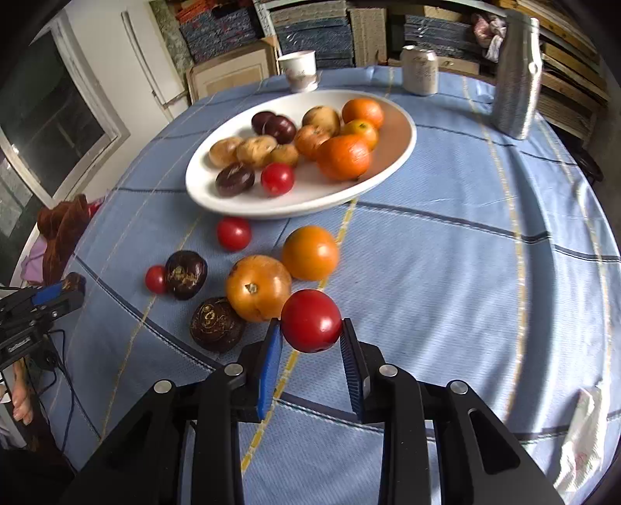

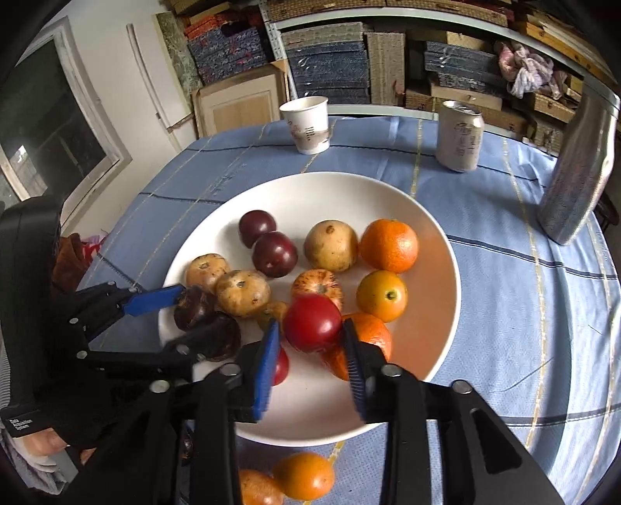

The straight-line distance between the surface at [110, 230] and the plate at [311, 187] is 49.5 inches.
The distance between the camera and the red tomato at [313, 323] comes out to 4.6 inches.
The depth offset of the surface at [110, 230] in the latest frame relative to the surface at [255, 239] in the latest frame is 27.7 inches.
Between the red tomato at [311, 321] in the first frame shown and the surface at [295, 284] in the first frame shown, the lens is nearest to the red tomato at [311, 321] in the first frame shown.
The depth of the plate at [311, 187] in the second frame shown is 10.0 inches.
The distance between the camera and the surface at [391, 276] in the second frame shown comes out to 6.0 inches.
